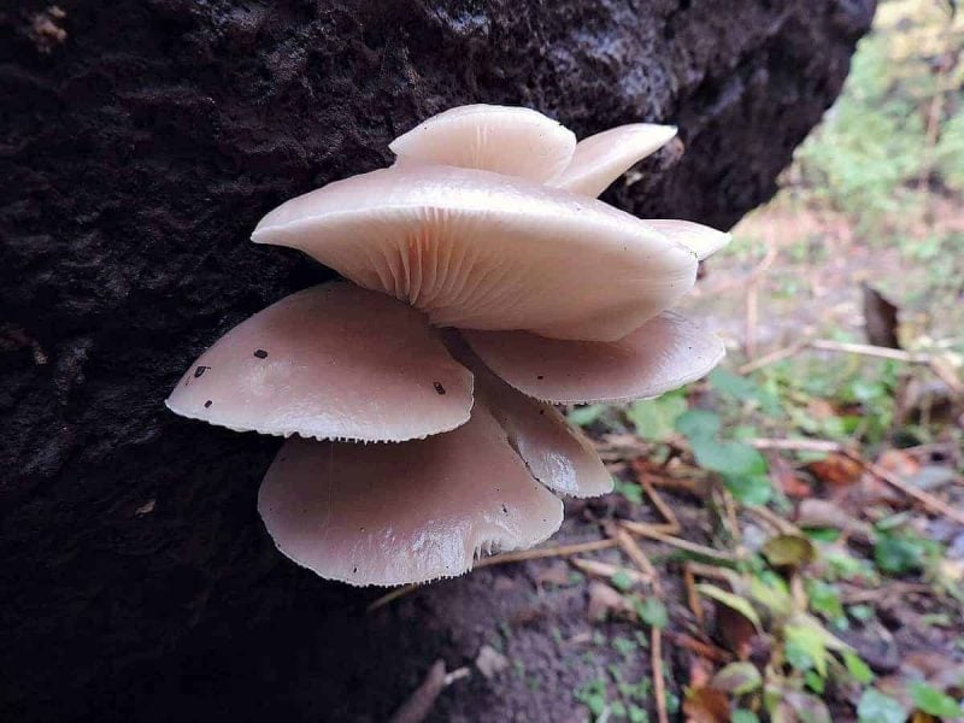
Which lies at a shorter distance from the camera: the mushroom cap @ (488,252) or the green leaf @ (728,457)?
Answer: the mushroom cap
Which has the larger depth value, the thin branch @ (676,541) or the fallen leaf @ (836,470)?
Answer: the fallen leaf
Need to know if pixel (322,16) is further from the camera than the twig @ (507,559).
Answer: no
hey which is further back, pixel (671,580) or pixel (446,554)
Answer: pixel (671,580)
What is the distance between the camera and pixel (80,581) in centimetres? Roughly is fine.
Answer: 22 cm
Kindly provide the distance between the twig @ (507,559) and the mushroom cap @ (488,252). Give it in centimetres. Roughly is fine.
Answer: 22 cm
